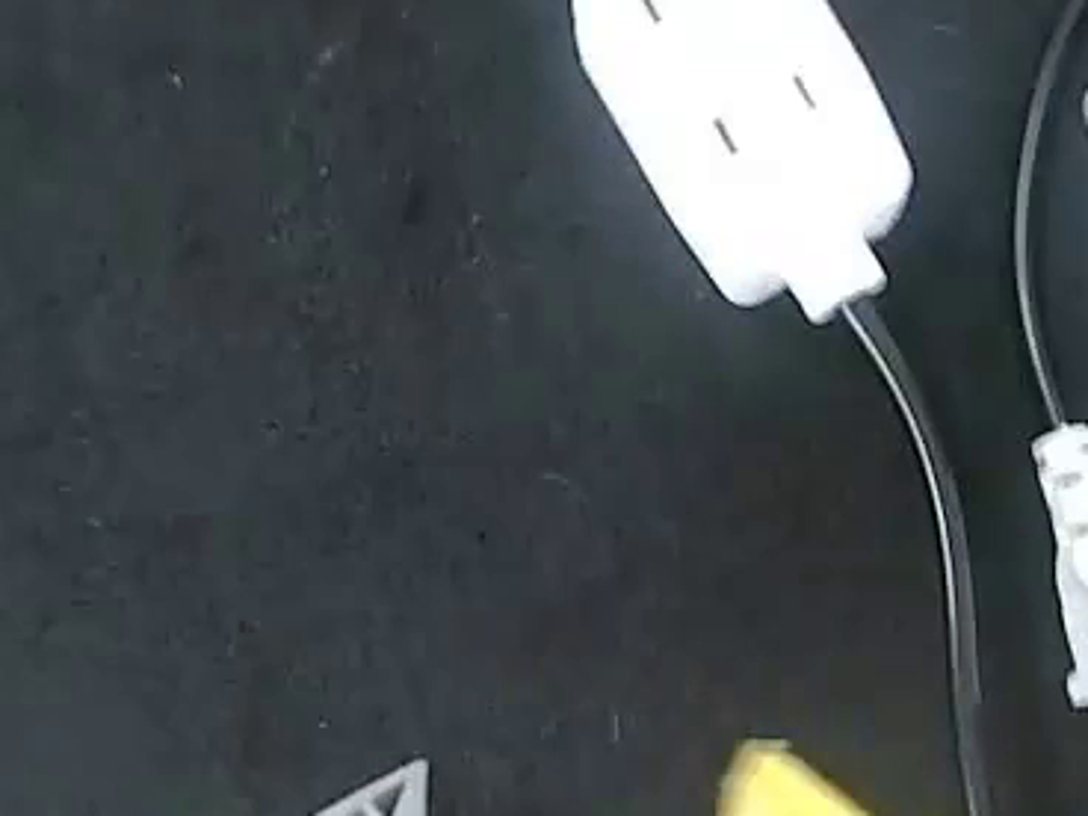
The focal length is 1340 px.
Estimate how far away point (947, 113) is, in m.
0.195
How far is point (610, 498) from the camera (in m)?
0.202
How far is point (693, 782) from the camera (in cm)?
20.5
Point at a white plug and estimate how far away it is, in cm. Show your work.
Location: (731, 78)
Edge pixels: (648, 180), (858, 59)
Size in the image = sqrt((858 - 648)^2 + (180 - 59)^2) = 242 px
True size: about 3.1 cm
Distance = focal length * true size / size in the image = 1340 * 3.1 / 242 = 17.2 cm
